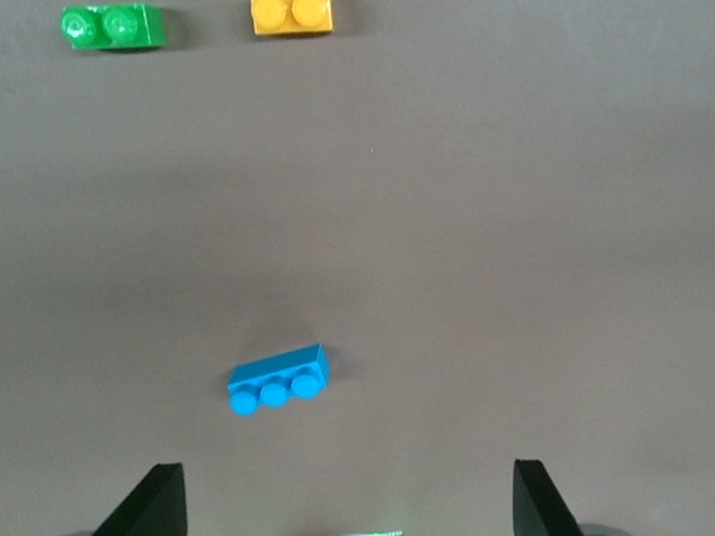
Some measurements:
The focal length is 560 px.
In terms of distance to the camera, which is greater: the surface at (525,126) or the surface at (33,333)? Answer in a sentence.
For the surface at (525,126) versus the surface at (33,333), the deeper object is the surface at (33,333).

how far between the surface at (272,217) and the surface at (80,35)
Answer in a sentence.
The 3D distance between the surface at (272,217) and the surface at (80,35) comes to 214mm.

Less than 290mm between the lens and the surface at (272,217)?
No

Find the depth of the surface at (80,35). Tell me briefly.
Measured from the camera, the surface at (80,35) is 435mm away.

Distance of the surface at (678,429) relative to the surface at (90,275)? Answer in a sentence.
The distance of the surface at (90,275) from the surface at (678,429) is about 669mm.

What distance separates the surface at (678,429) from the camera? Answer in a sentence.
The image puts the surface at (678,429) at a depth of 629mm.

